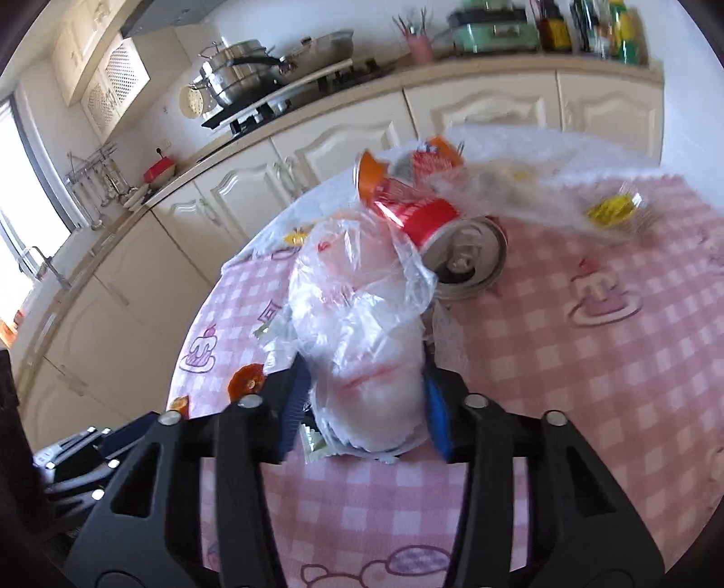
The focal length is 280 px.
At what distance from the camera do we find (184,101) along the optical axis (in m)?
1.103

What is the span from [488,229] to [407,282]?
0.058 metres

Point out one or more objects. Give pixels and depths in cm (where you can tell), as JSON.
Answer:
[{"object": "red drink can", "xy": [453, 244], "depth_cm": 13.3}, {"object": "crumpled clear plastic bag", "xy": [362, 317]}]

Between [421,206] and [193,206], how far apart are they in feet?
3.734

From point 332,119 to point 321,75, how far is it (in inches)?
7.51

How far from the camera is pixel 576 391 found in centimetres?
9.6

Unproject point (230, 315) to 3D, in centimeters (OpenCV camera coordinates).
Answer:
(-12.3, 3.3, 23.4)

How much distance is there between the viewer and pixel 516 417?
71 mm

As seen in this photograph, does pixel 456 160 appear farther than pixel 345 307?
Yes

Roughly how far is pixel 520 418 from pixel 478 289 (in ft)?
0.307

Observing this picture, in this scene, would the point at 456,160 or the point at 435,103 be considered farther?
the point at 435,103

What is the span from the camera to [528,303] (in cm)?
14.0

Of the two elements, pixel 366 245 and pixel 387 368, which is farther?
pixel 366 245

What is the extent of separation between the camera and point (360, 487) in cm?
10.4

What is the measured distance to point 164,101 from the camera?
111.8 centimetres

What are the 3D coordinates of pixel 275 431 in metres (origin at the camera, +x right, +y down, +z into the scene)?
(-0.026, 0.044, 0.069)

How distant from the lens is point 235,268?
0.291 m

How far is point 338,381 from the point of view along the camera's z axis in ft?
0.338
